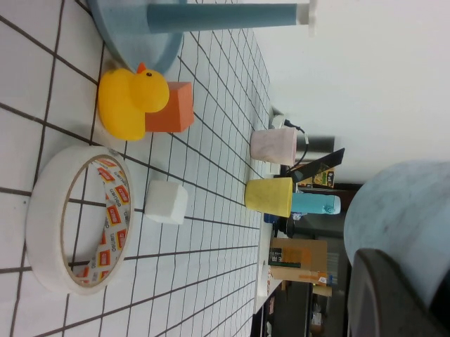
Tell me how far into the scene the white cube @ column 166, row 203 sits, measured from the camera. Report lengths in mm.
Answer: 376 mm.
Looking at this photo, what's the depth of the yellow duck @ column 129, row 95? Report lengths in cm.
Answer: 29.4 cm.
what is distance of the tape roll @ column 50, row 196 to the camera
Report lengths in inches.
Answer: 9.3 in.
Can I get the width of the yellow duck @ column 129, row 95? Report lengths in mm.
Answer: 38 mm.
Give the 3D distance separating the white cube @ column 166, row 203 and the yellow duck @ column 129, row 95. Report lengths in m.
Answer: 0.116 m.
